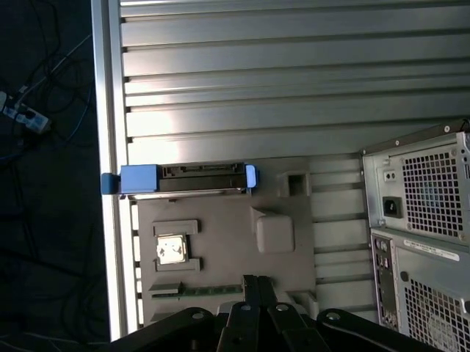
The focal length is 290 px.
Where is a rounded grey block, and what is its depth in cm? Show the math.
Location: (275, 235)
Opposite edges: (255, 234), (294, 234)
Span in the image = 294 - 255 = 39 px
Actual span ≈ 3.0 cm
Distance = focal length · actual span / span in the image = 290 · 3.0 / 39 = 22.3 cm
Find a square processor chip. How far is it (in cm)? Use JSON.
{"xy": [174, 250], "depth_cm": 34.9}
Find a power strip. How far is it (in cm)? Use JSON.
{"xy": [22, 114], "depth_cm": 114.8}
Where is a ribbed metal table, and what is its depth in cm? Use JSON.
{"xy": [257, 88], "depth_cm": 37.8}
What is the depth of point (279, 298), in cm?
35.9
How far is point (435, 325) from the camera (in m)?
0.26
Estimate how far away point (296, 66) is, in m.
0.38
